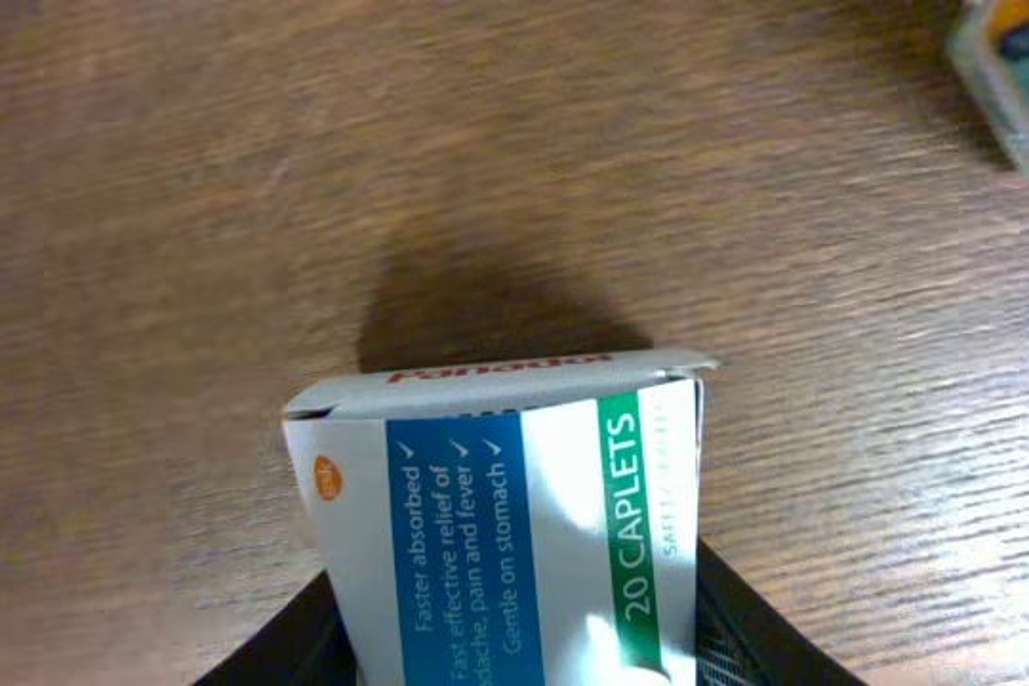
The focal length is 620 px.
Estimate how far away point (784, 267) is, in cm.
9.1
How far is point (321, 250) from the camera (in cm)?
9.3
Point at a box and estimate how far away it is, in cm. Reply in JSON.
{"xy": [492, 498], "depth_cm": 6.5}
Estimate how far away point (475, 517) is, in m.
0.066
